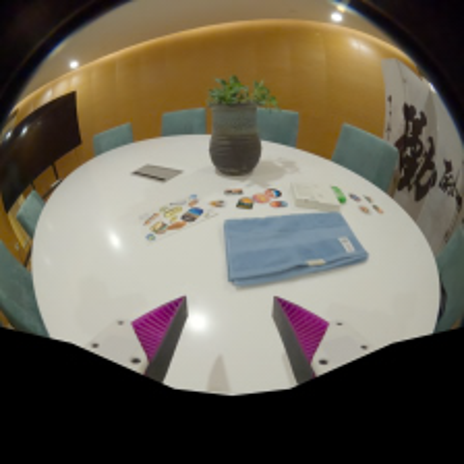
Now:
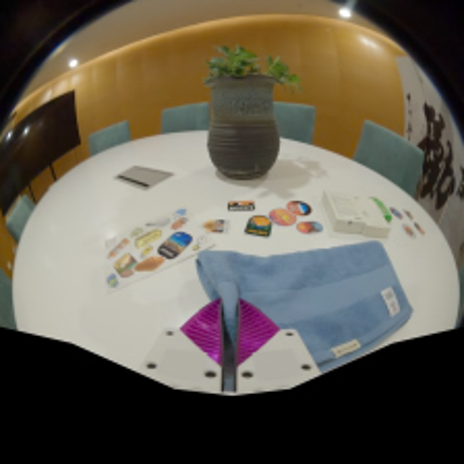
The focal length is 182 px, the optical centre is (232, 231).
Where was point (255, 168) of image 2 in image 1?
[244, 167]
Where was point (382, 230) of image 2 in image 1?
[333, 207]
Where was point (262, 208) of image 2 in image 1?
[247, 193]
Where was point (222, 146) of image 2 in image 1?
[220, 152]
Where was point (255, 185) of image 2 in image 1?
[244, 179]
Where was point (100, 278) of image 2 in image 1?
[141, 236]
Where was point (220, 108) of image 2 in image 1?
[219, 125]
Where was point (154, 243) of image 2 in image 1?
[177, 214]
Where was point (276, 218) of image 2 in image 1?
[257, 199]
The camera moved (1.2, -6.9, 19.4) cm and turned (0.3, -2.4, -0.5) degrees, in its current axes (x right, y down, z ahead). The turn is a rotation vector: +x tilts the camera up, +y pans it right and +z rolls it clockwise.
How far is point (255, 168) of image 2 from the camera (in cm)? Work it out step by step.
In image 1: (244, 167)
Lens distortion: small
Corrected for the turn = (244, 167) rotated by (-0.3, 2.4, 0.5) degrees = (252, 168)
Shift in x = 252 − 255 = -3 px, too small to triangulate
Depth ≈ 43.6 cm
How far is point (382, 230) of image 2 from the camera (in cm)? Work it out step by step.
In image 1: (333, 207)
Lens distortion: too large to triangulate
Depth ≈ 28.3 cm
